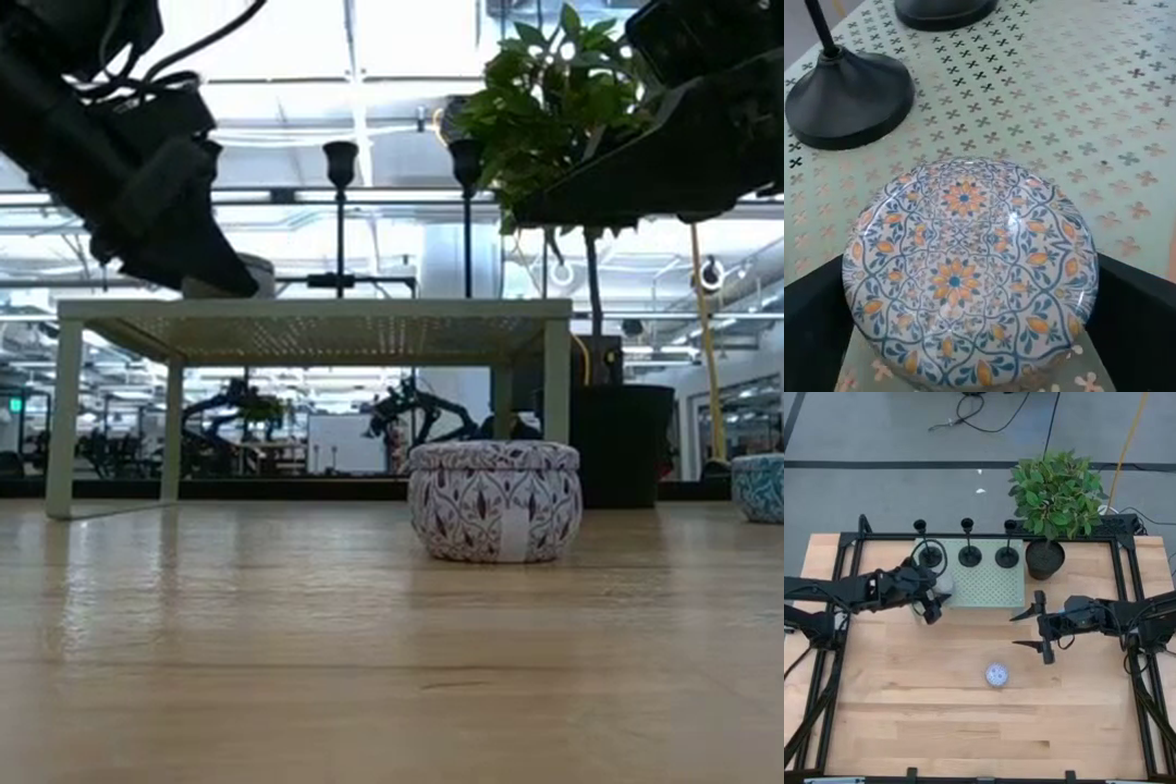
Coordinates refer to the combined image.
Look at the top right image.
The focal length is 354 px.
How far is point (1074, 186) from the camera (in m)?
0.137
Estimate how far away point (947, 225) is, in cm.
8.6
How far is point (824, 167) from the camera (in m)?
0.163
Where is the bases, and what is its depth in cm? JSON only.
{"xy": [851, 96], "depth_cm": 16.3}
